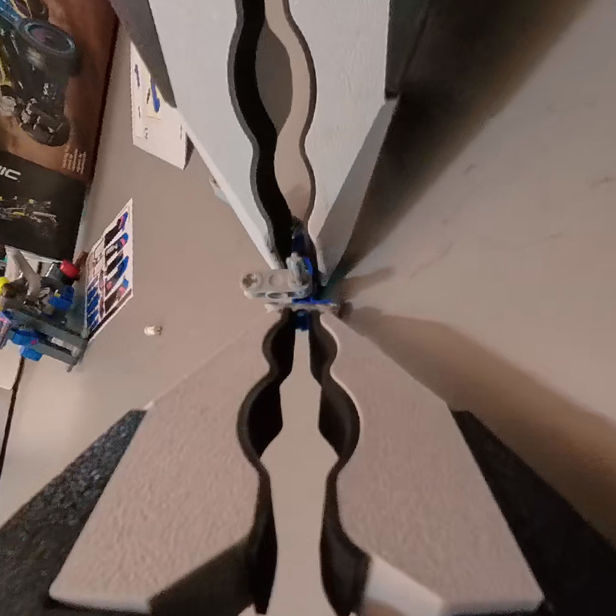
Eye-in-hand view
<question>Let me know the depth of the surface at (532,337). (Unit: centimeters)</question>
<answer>12.3 cm from the camera.</answer>
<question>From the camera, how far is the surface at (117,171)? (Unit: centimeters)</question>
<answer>Roughly 39.2 cm.</answer>
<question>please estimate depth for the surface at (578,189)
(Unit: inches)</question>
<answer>It's 4.9 in away.</answer>
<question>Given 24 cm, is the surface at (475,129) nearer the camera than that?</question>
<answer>yes</answer>
